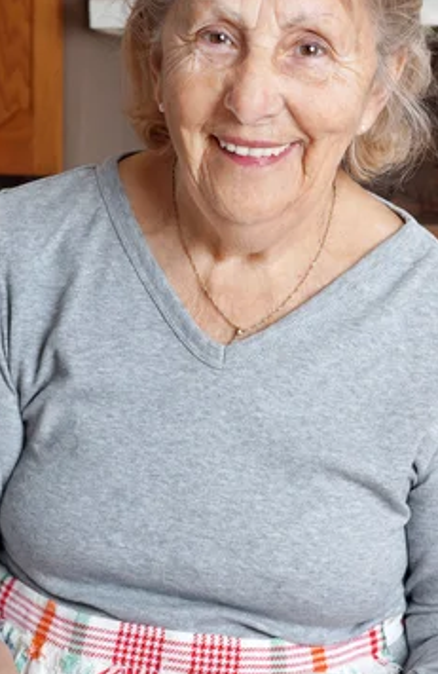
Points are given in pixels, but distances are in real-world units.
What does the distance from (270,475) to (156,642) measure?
0.18 metres

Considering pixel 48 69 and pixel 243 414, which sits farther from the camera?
pixel 48 69

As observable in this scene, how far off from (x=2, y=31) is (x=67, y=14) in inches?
5.2

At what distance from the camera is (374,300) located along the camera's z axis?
1.36 meters

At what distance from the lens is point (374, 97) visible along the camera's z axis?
4.51 feet

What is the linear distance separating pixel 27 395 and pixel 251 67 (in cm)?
35

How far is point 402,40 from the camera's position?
1370 millimetres

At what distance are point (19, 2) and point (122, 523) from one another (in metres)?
1.83

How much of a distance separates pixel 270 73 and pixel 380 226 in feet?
0.76

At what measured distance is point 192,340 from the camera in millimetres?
1326

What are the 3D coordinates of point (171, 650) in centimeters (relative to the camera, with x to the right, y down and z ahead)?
(-4, 27, 131)

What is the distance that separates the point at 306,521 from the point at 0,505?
0.28 meters

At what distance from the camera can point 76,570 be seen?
1.32m

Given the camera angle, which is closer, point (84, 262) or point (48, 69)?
point (84, 262)

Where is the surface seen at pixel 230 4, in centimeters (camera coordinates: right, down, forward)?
(1, -27, 126)

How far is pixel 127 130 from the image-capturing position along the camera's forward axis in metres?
3.01

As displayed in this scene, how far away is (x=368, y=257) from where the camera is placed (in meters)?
1.38

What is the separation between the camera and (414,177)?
3.03 meters

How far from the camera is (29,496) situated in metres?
1.33

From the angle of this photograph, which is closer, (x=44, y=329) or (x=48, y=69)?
(x=44, y=329)

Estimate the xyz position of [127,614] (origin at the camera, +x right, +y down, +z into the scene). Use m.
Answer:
(-0.08, 0.24, 1.32)
